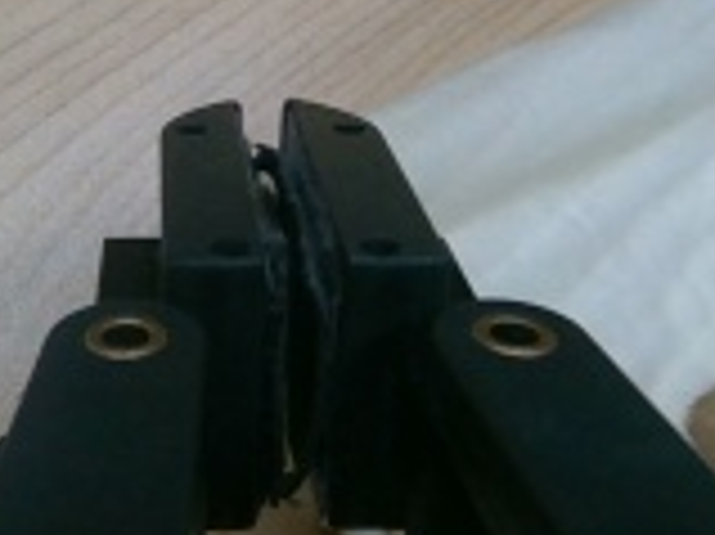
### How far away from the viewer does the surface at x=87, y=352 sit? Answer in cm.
around 7.3 cm

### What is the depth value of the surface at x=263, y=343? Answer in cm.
around 8.5 cm

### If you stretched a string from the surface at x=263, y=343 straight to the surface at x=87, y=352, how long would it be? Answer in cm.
around 1.8 cm

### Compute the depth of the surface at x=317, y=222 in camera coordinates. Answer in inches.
around 3.7 in

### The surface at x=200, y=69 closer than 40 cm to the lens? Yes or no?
yes

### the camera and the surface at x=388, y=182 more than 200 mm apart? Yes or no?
no

